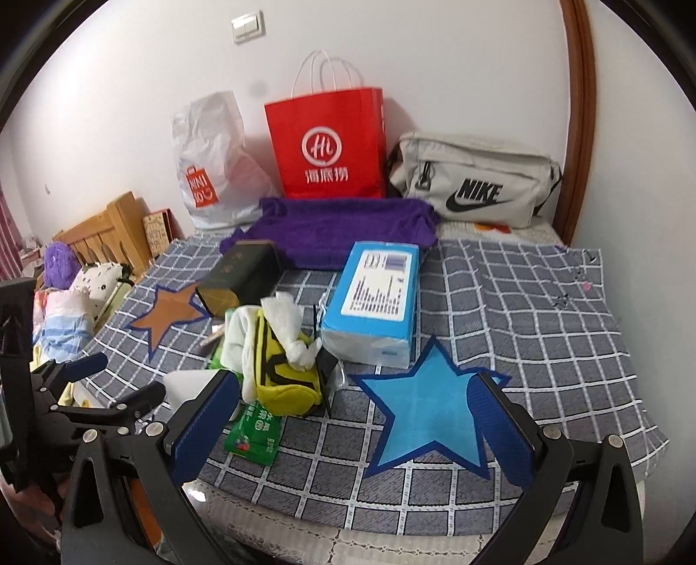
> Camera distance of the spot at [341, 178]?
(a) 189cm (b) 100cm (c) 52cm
c
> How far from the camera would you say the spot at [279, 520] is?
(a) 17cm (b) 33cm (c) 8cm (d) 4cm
a
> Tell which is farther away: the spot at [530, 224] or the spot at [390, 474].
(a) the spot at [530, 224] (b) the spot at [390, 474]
a
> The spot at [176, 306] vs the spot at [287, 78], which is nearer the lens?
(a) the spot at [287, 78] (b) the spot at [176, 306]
b
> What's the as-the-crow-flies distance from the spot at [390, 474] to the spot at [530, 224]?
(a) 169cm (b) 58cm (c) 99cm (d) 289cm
b
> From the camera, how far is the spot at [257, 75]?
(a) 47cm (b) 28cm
a
